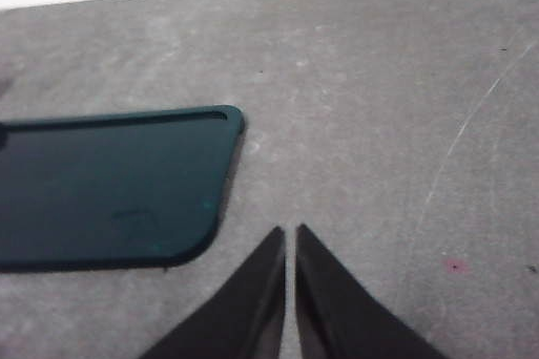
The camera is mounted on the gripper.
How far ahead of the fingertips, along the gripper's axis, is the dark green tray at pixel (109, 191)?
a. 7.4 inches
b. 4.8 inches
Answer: a. 7.4 inches
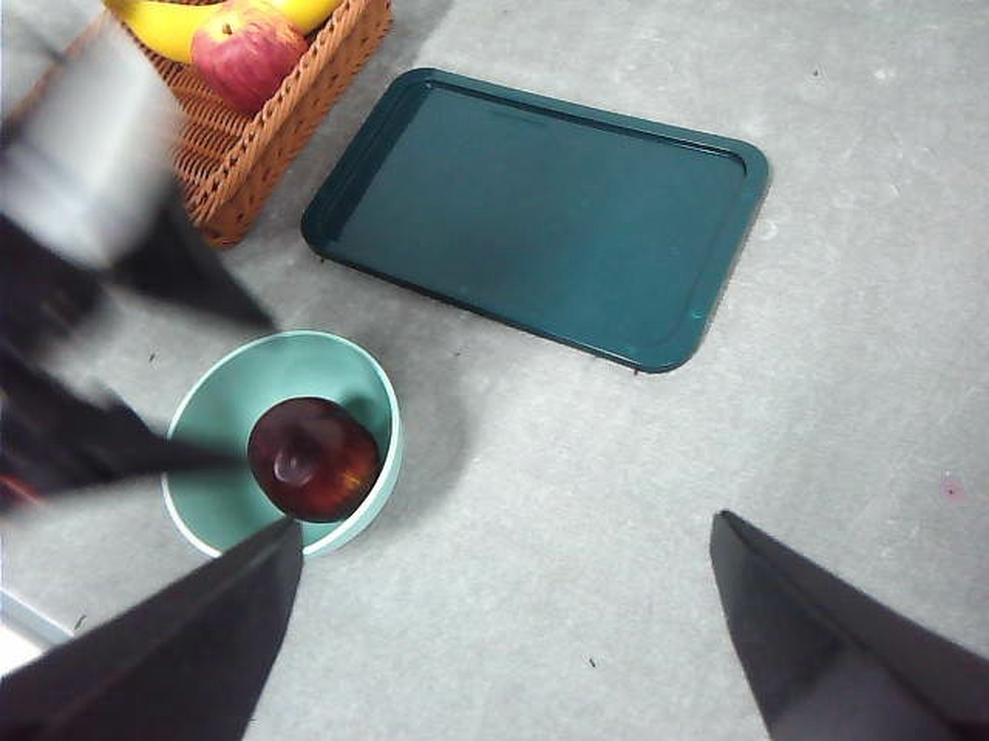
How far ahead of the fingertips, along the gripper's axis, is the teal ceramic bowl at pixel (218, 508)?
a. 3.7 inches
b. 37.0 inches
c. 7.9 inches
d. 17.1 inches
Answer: c. 7.9 inches
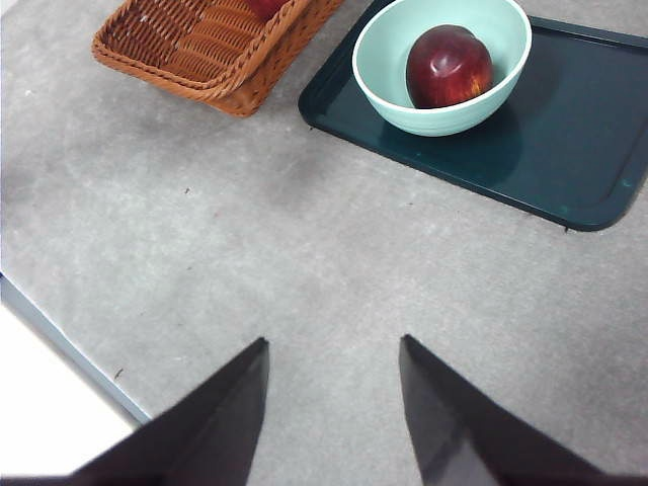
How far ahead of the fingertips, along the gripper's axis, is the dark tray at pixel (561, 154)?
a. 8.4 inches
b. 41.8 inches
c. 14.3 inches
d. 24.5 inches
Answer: a. 8.4 inches
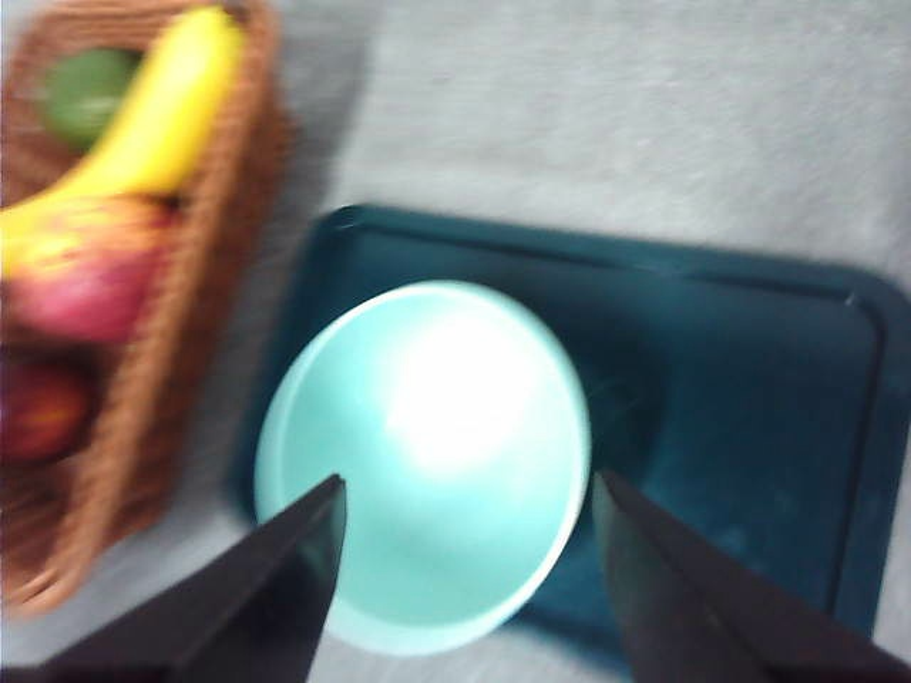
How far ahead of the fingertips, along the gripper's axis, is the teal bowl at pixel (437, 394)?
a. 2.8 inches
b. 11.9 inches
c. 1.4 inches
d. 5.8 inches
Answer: d. 5.8 inches
